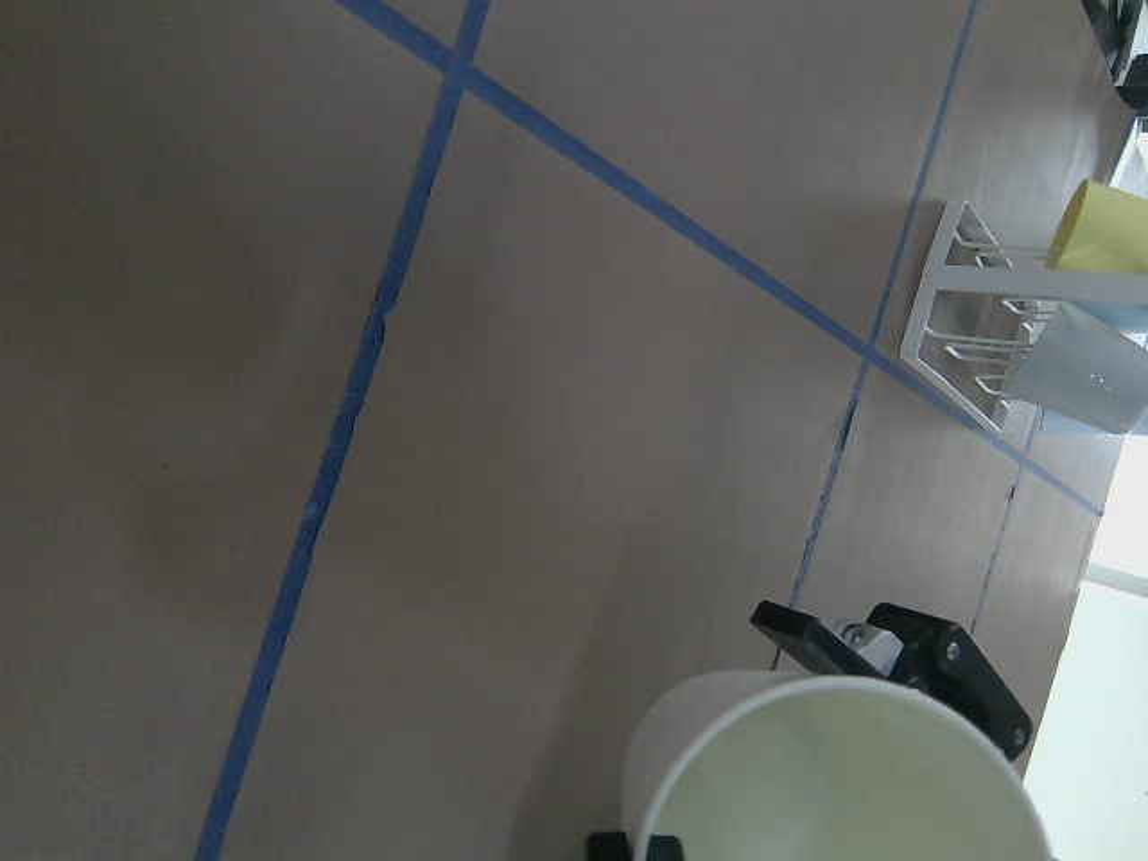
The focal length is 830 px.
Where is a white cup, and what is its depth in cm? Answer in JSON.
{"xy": [779, 772], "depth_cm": 24.2}
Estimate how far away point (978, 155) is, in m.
0.673
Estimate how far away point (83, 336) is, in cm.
25.9
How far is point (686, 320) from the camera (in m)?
0.458
